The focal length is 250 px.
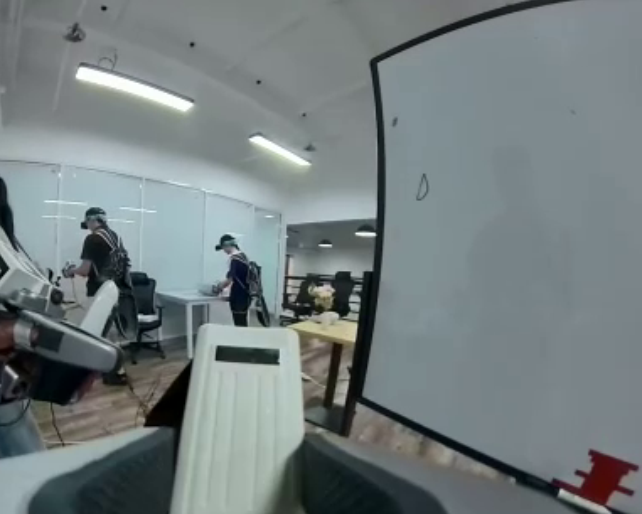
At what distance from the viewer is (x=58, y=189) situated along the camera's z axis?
7.645 feet

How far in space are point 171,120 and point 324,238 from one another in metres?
3.92

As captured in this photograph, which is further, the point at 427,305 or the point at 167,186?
the point at 167,186

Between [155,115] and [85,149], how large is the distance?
53.38 inches

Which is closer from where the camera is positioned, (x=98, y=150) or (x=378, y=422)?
(x=378, y=422)

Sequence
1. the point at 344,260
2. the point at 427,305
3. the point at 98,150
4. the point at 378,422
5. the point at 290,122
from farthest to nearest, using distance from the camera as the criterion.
1. the point at 344,260
2. the point at 290,122
3. the point at 98,150
4. the point at 378,422
5. the point at 427,305

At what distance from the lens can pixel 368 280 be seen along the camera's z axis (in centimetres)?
68.8

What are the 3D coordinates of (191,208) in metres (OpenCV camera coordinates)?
(-2.280, -0.971, 4.258)

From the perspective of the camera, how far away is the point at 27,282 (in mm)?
151

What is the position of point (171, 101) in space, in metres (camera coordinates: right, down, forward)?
(-1.606, -1.935, 2.534)

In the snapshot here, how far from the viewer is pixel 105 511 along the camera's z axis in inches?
1.08

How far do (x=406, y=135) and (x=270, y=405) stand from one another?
2.374 ft

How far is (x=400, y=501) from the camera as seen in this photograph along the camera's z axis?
0.04 m

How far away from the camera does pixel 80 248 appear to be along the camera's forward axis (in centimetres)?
258.5

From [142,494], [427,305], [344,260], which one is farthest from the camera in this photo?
[344,260]

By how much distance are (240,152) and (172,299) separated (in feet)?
11.18

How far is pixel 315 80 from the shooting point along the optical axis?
12.233 ft

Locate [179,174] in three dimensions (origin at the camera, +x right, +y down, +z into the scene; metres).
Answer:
(-2.375, -1.562, 4.026)

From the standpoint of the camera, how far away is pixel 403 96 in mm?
670

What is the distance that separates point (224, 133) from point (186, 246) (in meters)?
2.28

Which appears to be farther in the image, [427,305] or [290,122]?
[290,122]

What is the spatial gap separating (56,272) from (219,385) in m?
4.06

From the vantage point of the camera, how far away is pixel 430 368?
0.56m
